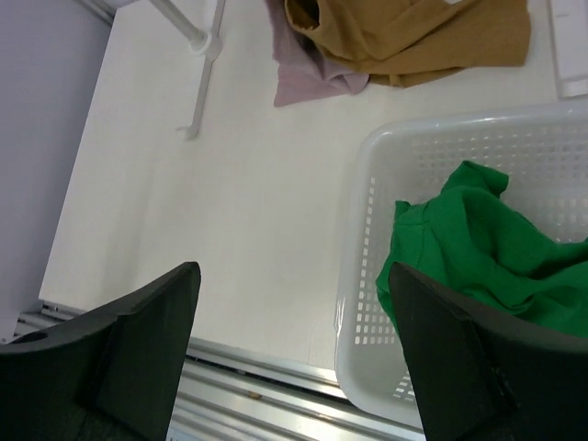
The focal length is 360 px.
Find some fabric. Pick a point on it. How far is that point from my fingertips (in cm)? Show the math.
Where the fingertips would meet: pixel (293, 271), depth: about 14.9 cm
Fabric: pixel (407, 43), depth: about 44.2 cm
Forward = object depth - fingertip depth = 44.2 - 14.9 = 29.3 cm
Right of the fingertips: about 13.8 cm
Down from the fingertips: about -24.3 cm
Total distance = sqrt(forward^2 + right^2 + down^2) = sqrt(29.3^2 + 13.8^2 + (-24.3)^2) = 40.5 cm
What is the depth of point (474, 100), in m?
0.424
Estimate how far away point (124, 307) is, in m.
0.096
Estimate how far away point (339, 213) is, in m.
0.470
